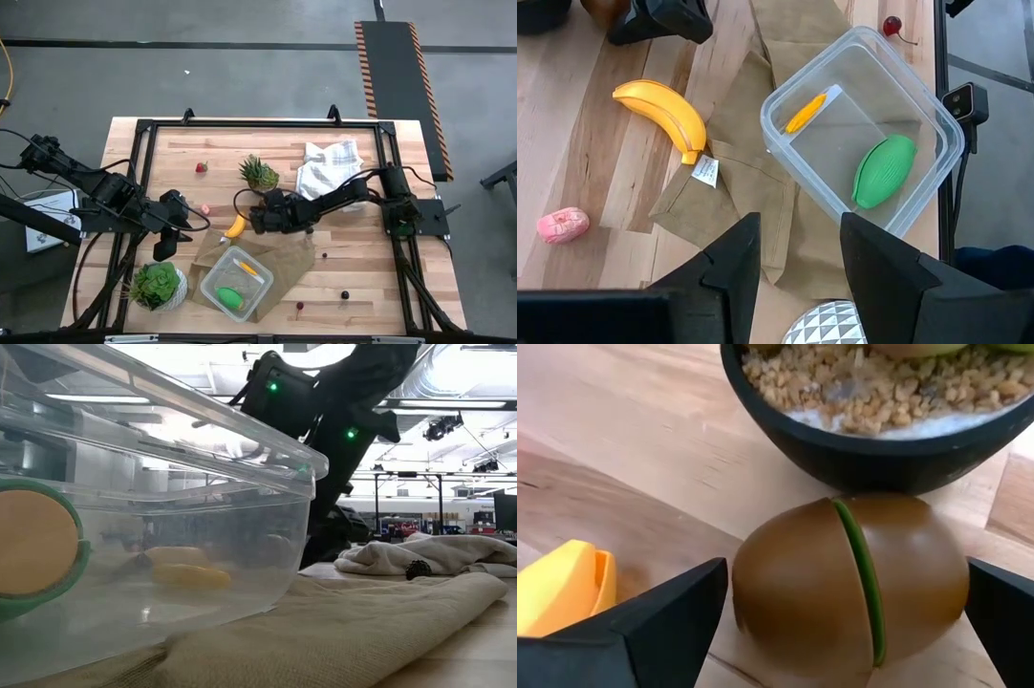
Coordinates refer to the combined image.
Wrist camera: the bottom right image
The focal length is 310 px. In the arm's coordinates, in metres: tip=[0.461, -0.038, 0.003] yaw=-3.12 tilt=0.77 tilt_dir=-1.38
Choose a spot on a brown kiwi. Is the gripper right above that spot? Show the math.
Brown kiwi: pixel (850, 587)
Going straight down, the gripper lands at: (846, 569)
Offset right in the picture ≈ 0.004 m
Offset up in the picture ≈ -0.012 m
Picture right, in the arm's axes = (cos(yaw), sin(yaw)) = (cos(-3.12), sin(-3.12)) = (-1.000, -0.022)
Picture up, in the arm's axes = (-sin(yaw), cos(yaw)) = (0.022, -1.000)
Move = offset right · picture right + offset up · picture up = 0.004 · (-1.000, -0.022) + (-0.012) · (0.022, -1.000) = (-0.004, 0.012) m
Target = tip + move = (0.461, -0.038) + (-0.004, 0.012) = (0.457, -0.026) m
Distance to move = √((-0.004)² + 0.012²) = 0.013 m
Lined up (within 0.02 m)? 0.013 < 0.02, so yes
